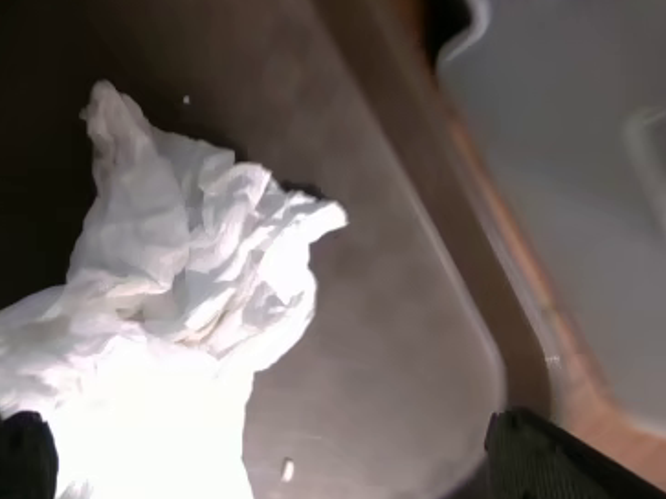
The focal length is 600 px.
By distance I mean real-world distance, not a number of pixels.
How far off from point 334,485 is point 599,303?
0.103 meters

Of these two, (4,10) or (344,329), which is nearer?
(4,10)

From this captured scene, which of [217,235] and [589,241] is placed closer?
[217,235]

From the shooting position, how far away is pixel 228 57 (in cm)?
17.5

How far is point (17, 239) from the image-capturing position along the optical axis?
15.7 cm

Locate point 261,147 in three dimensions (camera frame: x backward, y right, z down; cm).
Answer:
(-18.0, -2.2, -3.1)

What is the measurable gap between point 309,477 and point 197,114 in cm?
11.8

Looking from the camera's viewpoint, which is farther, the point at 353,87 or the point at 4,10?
the point at 353,87

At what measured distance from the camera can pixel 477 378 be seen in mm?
211

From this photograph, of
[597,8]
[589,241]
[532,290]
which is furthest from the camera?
[532,290]

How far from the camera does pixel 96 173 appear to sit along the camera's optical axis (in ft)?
0.501

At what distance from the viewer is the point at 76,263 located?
0.468 feet

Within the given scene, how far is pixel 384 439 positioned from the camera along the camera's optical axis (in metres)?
0.200

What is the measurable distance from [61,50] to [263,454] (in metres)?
0.134

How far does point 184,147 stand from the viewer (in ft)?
0.528

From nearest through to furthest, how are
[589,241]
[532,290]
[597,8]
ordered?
[597,8]
[589,241]
[532,290]

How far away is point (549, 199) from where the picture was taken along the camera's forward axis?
19.1 cm

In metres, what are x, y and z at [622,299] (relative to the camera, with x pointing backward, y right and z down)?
(-0.193, 0.088, 0.015)

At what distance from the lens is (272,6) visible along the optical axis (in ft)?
0.587

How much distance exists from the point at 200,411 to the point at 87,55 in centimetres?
10.4

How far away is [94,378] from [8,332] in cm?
2.2

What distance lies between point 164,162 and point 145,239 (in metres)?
0.022

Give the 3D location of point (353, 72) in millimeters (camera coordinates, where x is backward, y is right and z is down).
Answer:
(-189, 6, -56)
